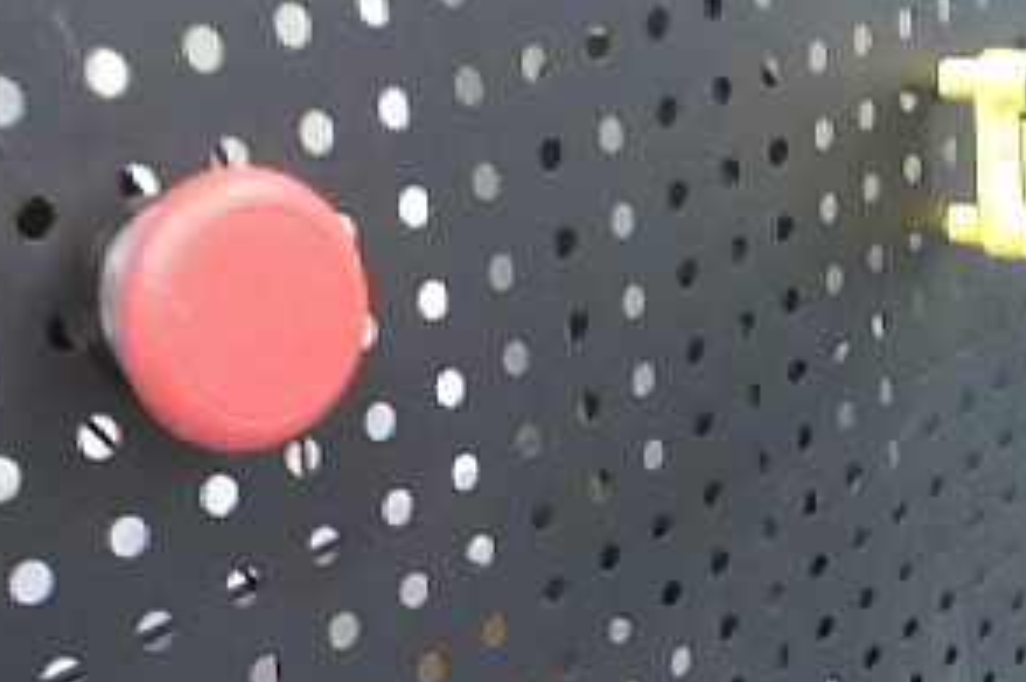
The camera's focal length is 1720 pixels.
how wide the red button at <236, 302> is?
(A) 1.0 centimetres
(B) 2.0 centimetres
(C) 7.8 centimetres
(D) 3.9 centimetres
D
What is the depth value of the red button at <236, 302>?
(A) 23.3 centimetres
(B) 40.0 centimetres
A
